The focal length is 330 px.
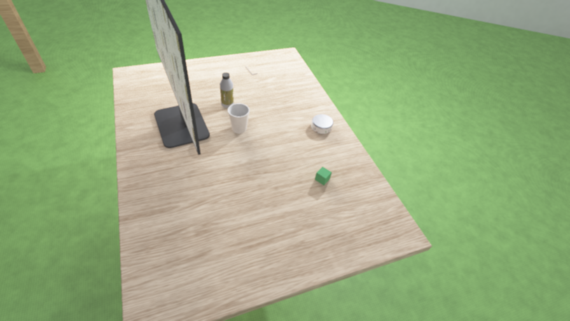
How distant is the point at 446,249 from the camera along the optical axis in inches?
68.80

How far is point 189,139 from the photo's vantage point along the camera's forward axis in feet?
3.957

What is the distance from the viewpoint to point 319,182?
3.712 feet

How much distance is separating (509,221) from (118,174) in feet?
6.684

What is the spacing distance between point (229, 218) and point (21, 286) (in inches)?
45.12

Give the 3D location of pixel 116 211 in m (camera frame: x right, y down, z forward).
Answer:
(-0.885, 0.269, 1.735)

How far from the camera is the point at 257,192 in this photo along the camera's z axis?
1.088m

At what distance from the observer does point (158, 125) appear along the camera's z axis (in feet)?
4.071

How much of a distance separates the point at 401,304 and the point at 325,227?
2.655 ft

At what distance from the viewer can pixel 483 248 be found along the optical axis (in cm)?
177.1

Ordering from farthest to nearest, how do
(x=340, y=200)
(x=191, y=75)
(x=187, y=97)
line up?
1. (x=191, y=75)
2. (x=340, y=200)
3. (x=187, y=97)

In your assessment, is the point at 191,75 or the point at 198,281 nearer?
the point at 198,281

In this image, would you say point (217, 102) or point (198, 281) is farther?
point (217, 102)

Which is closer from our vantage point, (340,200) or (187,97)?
(187,97)

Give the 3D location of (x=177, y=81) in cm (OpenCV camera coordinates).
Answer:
(-31.4, -22.9, 95.9)

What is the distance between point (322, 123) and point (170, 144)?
0.574 metres

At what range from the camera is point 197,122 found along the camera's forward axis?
4.166 ft

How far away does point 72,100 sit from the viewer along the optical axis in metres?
2.281

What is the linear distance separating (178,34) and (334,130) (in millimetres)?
763

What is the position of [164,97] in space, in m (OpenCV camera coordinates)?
(-0.500, -0.260, 1.367)

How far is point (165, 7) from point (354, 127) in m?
1.745

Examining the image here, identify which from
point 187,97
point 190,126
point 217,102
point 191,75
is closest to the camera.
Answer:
point 187,97

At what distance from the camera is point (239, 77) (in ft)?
4.939
